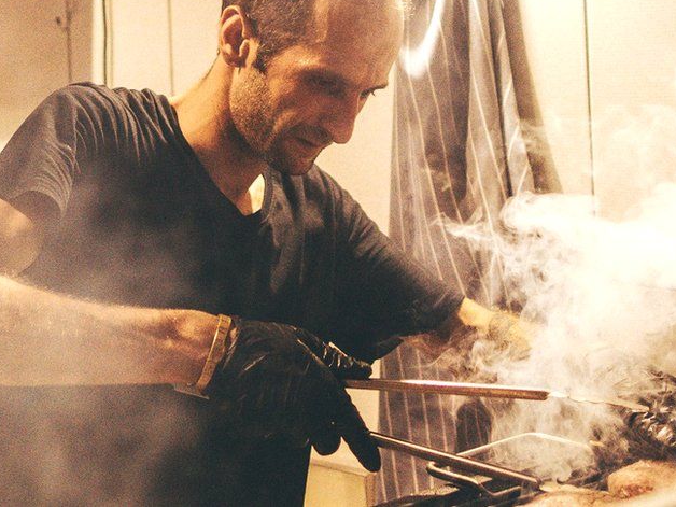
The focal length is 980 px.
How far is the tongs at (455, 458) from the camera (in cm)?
146.9
